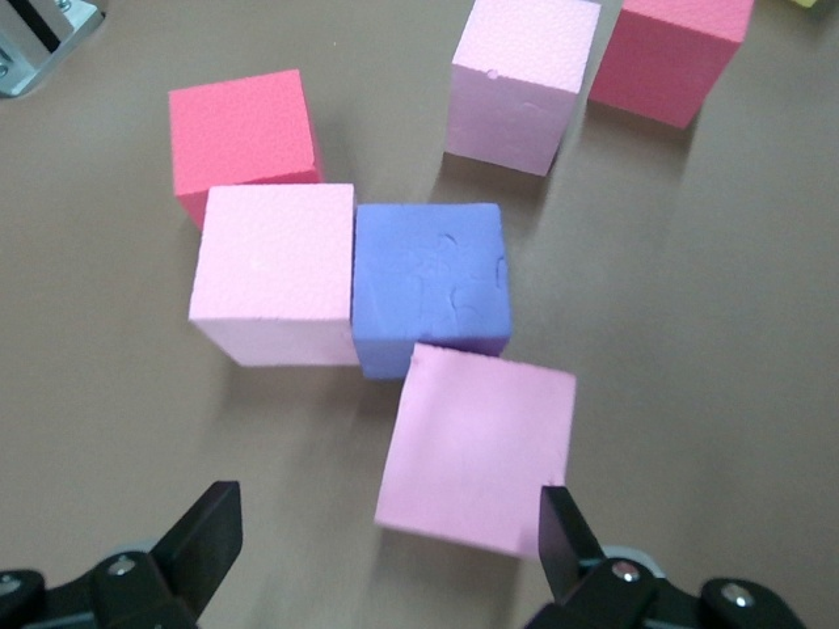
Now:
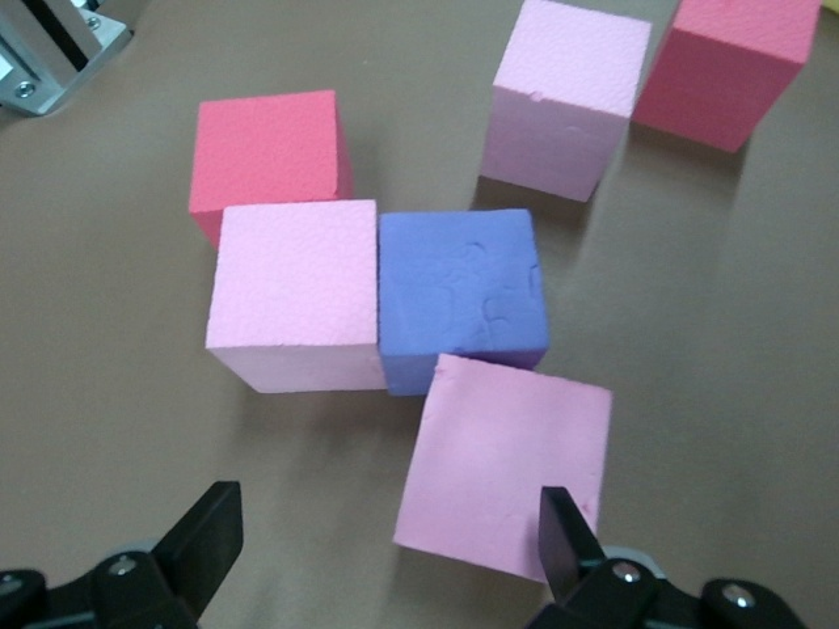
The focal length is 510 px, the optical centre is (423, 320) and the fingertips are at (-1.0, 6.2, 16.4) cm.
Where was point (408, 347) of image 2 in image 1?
[379, 332]
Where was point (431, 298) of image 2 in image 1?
[403, 286]
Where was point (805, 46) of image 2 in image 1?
[742, 26]
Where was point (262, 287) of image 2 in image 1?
[244, 264]
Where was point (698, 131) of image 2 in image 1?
[649, 108]
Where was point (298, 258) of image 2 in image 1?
[277, 236]
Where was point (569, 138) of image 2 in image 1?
[525, 114]
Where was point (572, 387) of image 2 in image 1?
[538, 373]
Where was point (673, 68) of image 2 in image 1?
[623, 48]
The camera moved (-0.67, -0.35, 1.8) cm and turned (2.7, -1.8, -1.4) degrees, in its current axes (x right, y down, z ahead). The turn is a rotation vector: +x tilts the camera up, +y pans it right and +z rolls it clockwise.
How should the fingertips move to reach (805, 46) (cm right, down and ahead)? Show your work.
Same point in image 1: (742, 26)
Lens distortion: small
With the camera's turn undone = (742, 26) rotated by (-2.7, 1.8, 1.4) degrees = (763, 60)
Disparity in x = 763 − 805 = -42 px
Pixels from centre = 763 − 423 = 340 px
Depth = (focal length × move right − pixels from centre × move ahead) / disparity = (510 × (-0.67) − 340 × 1.8) / (-42) = (-341.7 − 612) / (-42) = -953.7 / (-42) = 22.7 cm
Right of the camera ≈ 17.2 cm
Down from the camera ≈ -12.3 cm
From the fingertips = (right, down, depth) − fingertips = (17.2, -12.3, 22.7) − (-1.0, 6.2, 16.4) = (18.2, -18.5, 6.3) cm
Between the fingers? no
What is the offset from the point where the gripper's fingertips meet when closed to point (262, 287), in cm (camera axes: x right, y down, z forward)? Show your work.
Same point in image 1: (244, 264)
Lens distortion: small
With the camera's turn undone = (244, 264) rotated by (-2.7, 1.8, 1.4) degrees = (264, 285)
Disparity in x = 264 − 262 = 2 px, too small to triangulate
Depth by eye ≈ 18.8 cm
Right of the camera = (x − centre x) × depth / focal length = (262 − 423) × 18.8 / 510 = -5.9 cm
Down from the camera = (y − centre y) × depth / focal length = (287 − 320) × 18.8 / 510 = -1.2 cm
From the fingertips = (right, down, depth) − fingertips = (-5.9, -1.2, 18.8) − (-1.0, 6.2, 16.4) = (-4.9, -7.4, 2.4) cm
Between the fingers? no
